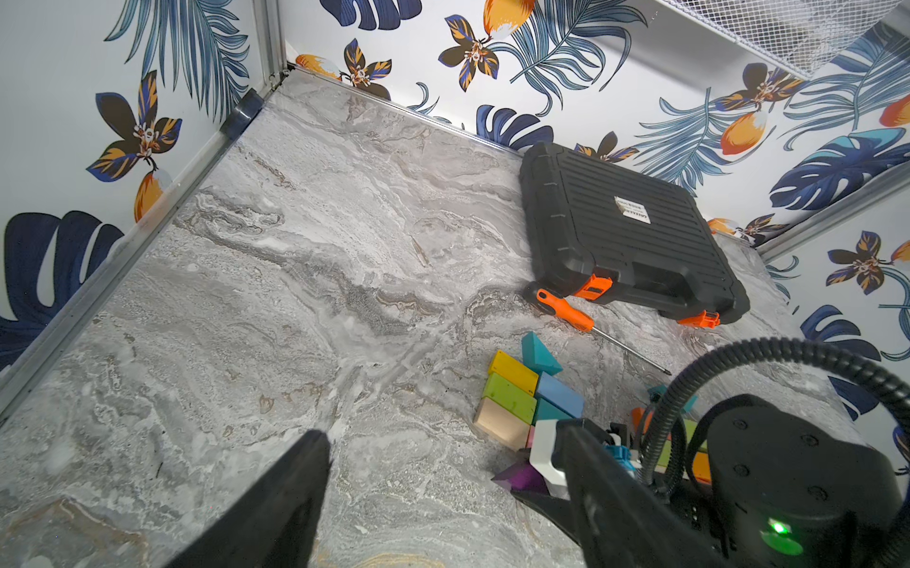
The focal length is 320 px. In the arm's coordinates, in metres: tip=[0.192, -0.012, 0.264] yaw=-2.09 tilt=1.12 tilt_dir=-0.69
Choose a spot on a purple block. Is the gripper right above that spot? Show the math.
Purple block: pixel (522, 476)
Spot straight below the gripper: (359, 491)
Error right in the image ≈ 0.155 m
Error up in the image ≈ 0.011 m
Image right, in the arm's axes = (cos(yaw), sin(yaw)) = (cos(-2.09), sin(-2.09)) = (-0.496, -0.868)
Image up, in the arm's axes = (-sin(yaw), cos(yaw)) = (0.868, -0.496)
Move = error right * image right + error up * image up = 0.155 * (-0.496, -0.868) + 0.011 * (0.868, -0.496) = (-0.067, -0.140) m
New position = tip + move = (0.192, -0.012) + (-0.067, -0.140) = (0.125, -0.152) m
Distance to move = sqrt((-0.067)^2 + (-0.140)^2) = 0.155 m
Lined up (within 0.02 m)? 0.155 >= 0.02, so no
